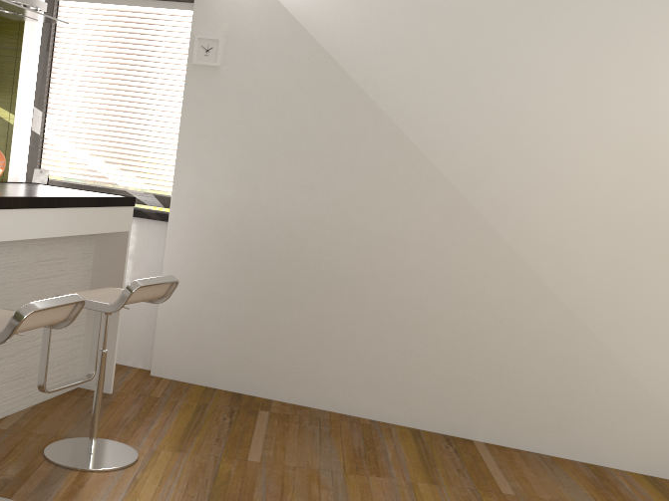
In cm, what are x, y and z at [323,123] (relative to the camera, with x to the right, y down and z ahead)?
(-7, -76, 521)

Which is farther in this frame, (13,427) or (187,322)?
(187,322)

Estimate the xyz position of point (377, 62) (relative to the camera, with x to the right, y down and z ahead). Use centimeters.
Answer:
(25, -110, 511)

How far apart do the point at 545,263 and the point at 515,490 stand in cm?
127

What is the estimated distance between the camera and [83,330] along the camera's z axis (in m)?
5.04

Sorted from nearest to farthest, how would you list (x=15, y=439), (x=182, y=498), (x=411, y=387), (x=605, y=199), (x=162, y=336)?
(x=182, y=498) < (x=15, y=439) < (x=605, y=199) < (x=411, y=387) < (x=162, y=336)

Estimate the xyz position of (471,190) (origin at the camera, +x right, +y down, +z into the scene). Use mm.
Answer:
(772, -340, 5028)

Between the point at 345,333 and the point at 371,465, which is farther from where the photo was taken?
the point at 345,333

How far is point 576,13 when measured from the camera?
15.9 ft

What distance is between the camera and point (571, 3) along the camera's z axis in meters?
4.84

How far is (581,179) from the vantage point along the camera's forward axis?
192 inches

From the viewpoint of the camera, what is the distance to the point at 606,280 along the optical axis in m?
4.88

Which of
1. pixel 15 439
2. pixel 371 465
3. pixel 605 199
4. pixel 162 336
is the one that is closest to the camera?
pixel 15 439

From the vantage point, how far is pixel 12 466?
148 inches

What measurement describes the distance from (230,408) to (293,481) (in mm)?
1100

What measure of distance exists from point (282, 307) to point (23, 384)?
1.56m

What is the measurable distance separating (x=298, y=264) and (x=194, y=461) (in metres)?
1.52

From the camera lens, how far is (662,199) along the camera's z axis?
479 cm

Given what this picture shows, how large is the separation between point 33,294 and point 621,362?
3141 millimetres

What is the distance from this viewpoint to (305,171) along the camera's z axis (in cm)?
525

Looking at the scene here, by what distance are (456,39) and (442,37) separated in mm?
80

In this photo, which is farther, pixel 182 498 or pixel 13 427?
pixel 13 427

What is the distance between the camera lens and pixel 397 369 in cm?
519
